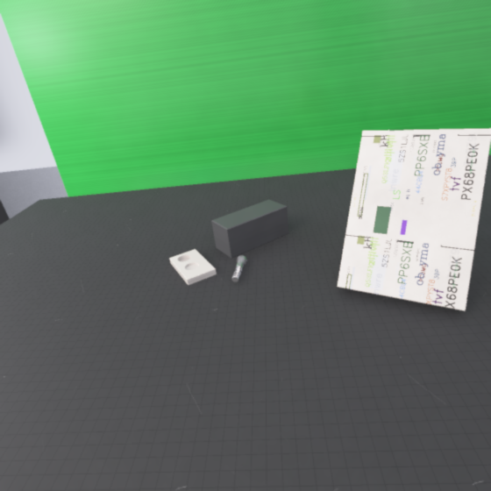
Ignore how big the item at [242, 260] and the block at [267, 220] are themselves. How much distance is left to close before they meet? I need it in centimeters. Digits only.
1.7

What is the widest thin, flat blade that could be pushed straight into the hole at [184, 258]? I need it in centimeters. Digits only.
1.8

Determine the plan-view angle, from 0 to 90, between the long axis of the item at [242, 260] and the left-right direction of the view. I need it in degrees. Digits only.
80

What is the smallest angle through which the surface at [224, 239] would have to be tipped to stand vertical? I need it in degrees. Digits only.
1

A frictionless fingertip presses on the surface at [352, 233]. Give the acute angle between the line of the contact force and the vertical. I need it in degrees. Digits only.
56

